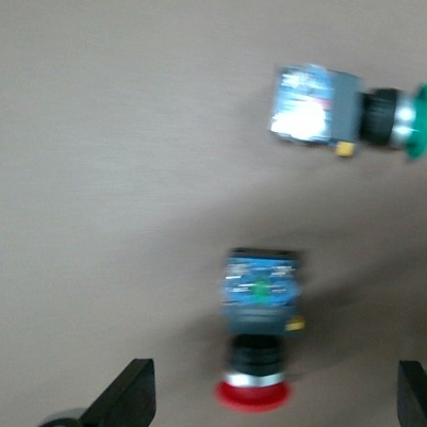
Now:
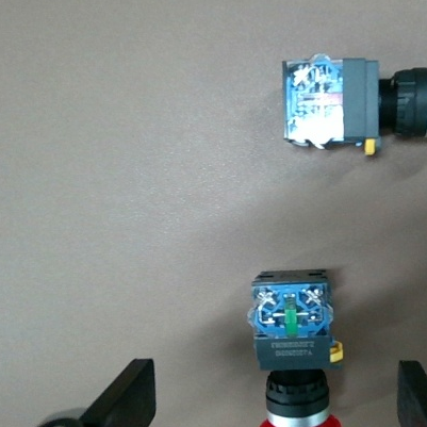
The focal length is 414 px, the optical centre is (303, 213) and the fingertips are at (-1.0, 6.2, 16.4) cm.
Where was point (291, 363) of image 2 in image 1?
[255, 328]
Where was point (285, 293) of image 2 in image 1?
[258, 266]
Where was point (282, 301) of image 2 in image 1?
[254, 274]
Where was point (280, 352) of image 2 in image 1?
[246, 318]
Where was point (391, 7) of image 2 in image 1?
[373, 33]
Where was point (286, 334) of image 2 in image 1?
[254, 302]
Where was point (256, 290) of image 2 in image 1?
[230, 261]
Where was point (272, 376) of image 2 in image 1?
[234, 338]
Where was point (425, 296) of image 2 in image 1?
[374, 282]
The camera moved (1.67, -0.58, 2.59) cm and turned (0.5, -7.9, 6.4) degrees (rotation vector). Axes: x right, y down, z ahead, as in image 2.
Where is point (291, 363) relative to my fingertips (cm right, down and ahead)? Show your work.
Match in image 1: (255, 328)
Lens distortion: small
Corrected for the turn = (255, 328) rotated by (-0.5, 7.9, -6.4) degrees = (325, 333)
Parallax in x = 325 − 291 = 34 px
Pixels from centre = 325 − 303 = 22 px
Depth = (focal length × move right − pixels from centre × move ahead) / parallax = (414 × 1.67 − 22 × 2.59) / 34 = (691.38 − 56.98) / 34 = 634.4 / 34 = 18.7 cm
Right of the camera = (x − centre x) × depth / focal length = (291 − 303) × 18.7 / 414 = -0.5 cm
Down from the camera = (y − centre y) × depth / focal length = (363 − 213) × 18.7 / 414 = 6.8 cm
Offset = (right, down, depth) − fingertips = (-0.5, 6.8, 18.7) − (-1.0, 6.2, 16.4) = (0.5, 0.6, 2.3) cm
Would closing now pinch that exact spot? no
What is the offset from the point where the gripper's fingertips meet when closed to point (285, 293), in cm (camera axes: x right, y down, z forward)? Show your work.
Match in image 1: (258, 266)
Lens distortion: small
Corrected for the turn = (258, 266) rotated by (-0.5, 7.9, -6.4) degrees = (321, 271)
Parallax in x = 321 − 285 = 36 px
Pixels from centre = 321 − 303 = 18 px
Depth = (focal length × move right − pixels from centre × move ahead) / parallax = (414 × 1.67 − 18 × 2.59) / 36 = (691.38 − 46.62) / 36 = 644.76 / 36 = 17.9 cm
Right of the camera = (x − centre x) × depth / focal length = (285 − 303) × 17.9 / 414 = -0.8 cm
Down from the camera = (y − centre y) × depth / focal length = (293 − 213) × 17.9 / 414 = 3.5 cm
Offset = (right, down, depth) − fingertips = (-0.8, 3.5, 17.9) − (-1.0, 6.2, 16.4) = (0.2, -2.7, 1.5) cm
Would closing now pinch that exact spot? no
